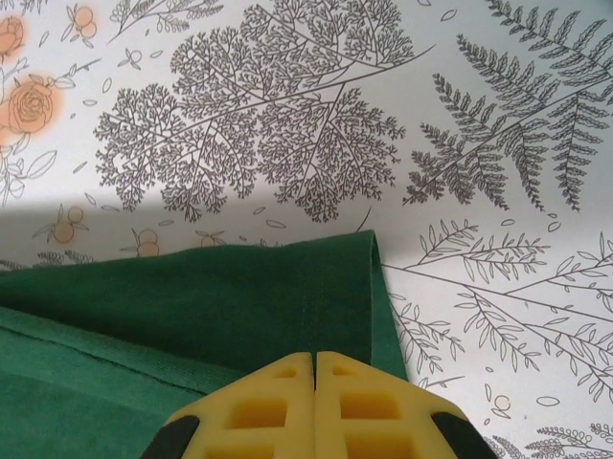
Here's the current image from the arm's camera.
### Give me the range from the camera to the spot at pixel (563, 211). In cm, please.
I'd estimate 14.3 cm.

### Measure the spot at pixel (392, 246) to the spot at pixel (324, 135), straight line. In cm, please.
~5.5 cm

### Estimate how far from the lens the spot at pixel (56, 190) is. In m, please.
Maybe 0.185 m.

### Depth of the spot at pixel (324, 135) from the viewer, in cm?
About 16.1 cm.

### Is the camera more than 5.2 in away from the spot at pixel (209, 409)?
No

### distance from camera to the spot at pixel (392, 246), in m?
0.155 m or so.

